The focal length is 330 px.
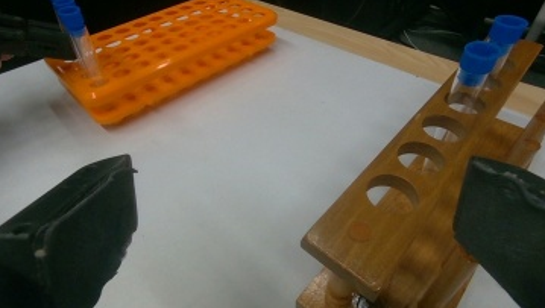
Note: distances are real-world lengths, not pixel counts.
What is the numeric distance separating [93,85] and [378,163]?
0.848 feet

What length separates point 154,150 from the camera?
29.9 cm

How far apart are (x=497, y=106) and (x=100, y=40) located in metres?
0.384

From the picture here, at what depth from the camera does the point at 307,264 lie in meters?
0.218

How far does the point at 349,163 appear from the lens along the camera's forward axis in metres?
0.282

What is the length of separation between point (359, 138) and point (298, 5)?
1380 mm

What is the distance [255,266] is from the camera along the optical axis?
0.715 feet

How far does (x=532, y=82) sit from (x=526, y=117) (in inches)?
56.91

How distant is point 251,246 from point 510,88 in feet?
0.635

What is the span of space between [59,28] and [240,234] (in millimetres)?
256

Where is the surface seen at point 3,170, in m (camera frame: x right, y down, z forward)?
(-0.242, 0.015, 0.286)

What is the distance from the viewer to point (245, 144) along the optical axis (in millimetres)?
303

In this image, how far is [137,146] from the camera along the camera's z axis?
30.4 centimetres

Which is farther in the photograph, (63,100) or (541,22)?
(541,22)

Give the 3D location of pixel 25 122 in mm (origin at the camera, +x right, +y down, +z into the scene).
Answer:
(-262, -34, 337)

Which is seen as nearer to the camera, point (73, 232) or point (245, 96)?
point (73, 232)

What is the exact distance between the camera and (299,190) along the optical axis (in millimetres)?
262

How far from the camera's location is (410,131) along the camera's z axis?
7.14 inches

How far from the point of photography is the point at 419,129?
7.14 inches

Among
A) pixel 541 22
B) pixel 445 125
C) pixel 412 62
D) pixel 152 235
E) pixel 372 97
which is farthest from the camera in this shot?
pixel 541 22

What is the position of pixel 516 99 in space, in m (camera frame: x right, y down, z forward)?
(0.268, -0.060, 0.368)

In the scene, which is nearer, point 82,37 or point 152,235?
point 152,235

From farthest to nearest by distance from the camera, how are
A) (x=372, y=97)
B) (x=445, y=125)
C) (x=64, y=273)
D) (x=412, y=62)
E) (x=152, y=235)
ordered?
(x=412, y=62) > (x=372, y=97) > (x=152, y=235) > (x=445, y=125) > (x=64, y=273)
